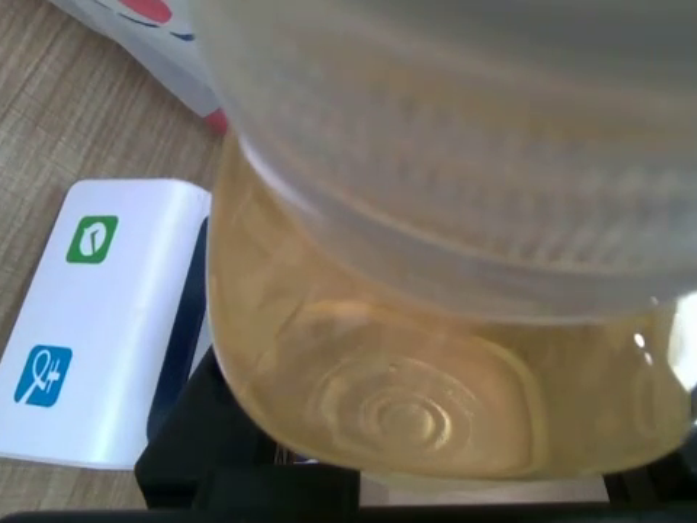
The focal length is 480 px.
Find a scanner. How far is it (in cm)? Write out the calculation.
Position in the image: (93, 334)
Edge pixels: (61, 464), (171, 179)
Size in pixels = sqrt((171 - 61)**2 + (464 - 179)**2) = 305 px
True size ~ 9.1 cm
Depth = focal length * true size / size in pixels = 480 * 9.1 / 305 = 14.3 cm
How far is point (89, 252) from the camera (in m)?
0.155
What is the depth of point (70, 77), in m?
0.175
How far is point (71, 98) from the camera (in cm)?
17.6
